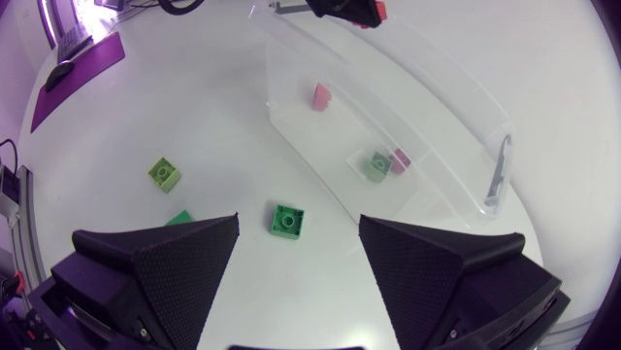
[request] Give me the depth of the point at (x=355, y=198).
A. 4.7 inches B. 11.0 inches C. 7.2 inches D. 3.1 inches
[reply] B.
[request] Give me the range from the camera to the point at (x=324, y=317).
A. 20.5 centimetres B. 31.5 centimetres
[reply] A.
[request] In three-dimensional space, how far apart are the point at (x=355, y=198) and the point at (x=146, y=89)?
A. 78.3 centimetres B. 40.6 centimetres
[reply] B.
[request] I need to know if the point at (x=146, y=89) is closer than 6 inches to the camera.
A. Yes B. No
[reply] B.
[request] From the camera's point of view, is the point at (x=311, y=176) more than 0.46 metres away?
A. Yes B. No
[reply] B.
